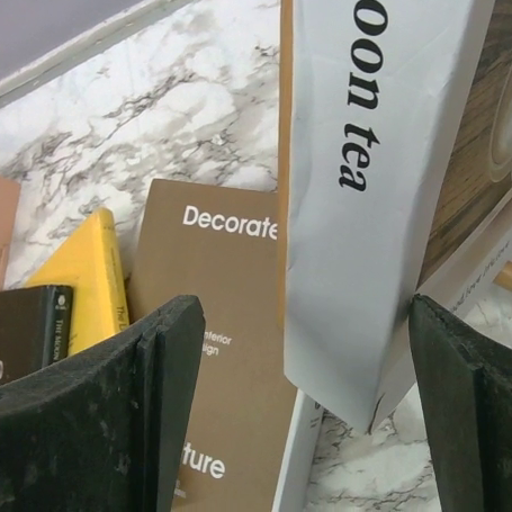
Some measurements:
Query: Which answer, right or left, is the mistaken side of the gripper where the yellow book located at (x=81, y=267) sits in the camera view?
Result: Right.
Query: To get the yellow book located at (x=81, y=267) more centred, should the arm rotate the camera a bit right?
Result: No.
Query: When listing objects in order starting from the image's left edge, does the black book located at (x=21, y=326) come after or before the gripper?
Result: Before.
